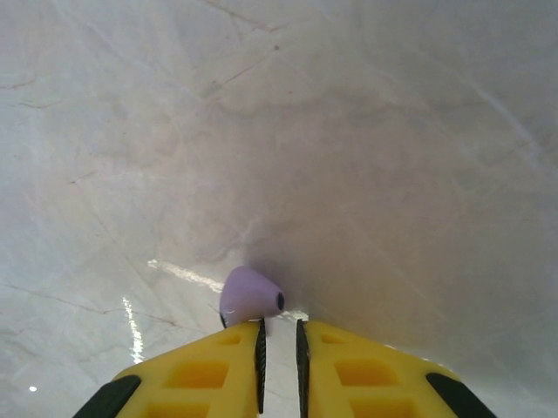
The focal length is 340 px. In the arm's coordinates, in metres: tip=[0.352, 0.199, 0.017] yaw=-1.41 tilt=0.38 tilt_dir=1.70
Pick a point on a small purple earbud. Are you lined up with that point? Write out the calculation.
Small purple earbud: at (250, 294)
Where the gripper would land: (288, 322)
Offset right in the picture: about -0.009 m
Offset up in the picture: about 0.013 m
Picture right, in the arm's axes = (cos(yaw), sin(yaw)) = (cos(-1.41), sin(-1.41)) = (0.160, -0.987)
Picture up, in the arm's axes = (-sin(yaw), cos(yaw)) = (0.987, 0.160)
Move = offset right * picture right + offset up * picture up = -0.009 * (0.160, -0.987) + 0.013 * (0.987, 0.160) = (0.011, 0.011) m
Goal = tip + move = (0.352, 0.199) + (0.011, 0.011) = (0.363, 0.210) m
Distance to move = sqrt(0.011^2 + 0.011^2) = 0.016 m
Lined up (within 0.02 m)? 0.016 < 0.02, so yes
